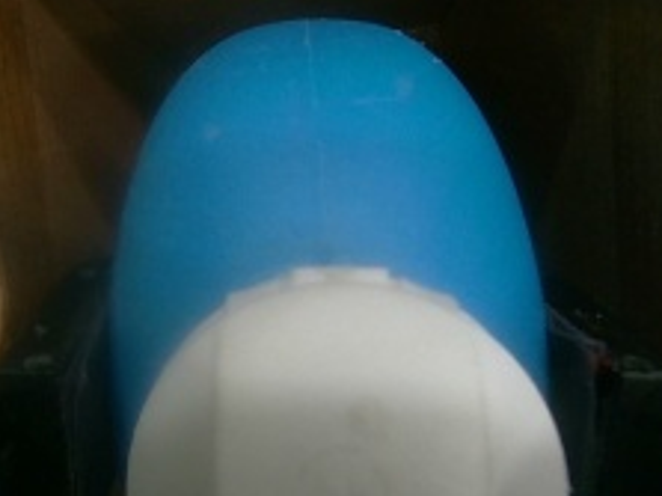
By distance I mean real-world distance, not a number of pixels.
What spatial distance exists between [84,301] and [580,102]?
7.5 centimetres

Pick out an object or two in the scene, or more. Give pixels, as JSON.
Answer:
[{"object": "white cap", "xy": [328, 289]}]

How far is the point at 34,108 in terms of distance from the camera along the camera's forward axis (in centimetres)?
8.2

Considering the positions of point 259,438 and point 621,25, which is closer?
point 259,438

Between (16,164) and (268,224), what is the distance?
0.109 feet

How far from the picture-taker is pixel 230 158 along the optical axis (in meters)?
0.075

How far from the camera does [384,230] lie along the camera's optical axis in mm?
72

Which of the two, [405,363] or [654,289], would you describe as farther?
[654,289]

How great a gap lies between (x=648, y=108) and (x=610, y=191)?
0.047 feet

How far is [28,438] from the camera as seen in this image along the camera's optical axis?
6.6cm

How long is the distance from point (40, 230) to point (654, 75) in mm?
77

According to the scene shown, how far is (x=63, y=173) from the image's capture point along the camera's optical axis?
0.296 feet

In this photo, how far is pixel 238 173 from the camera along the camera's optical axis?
0.243ft

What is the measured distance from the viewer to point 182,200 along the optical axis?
0.075 metres

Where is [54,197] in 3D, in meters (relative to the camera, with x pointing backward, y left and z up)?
(-0.087, 0.039, 0.007)

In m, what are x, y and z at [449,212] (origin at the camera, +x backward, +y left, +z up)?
(-0.076, -0.013, 0.004)

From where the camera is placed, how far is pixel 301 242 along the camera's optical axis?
7.0cm
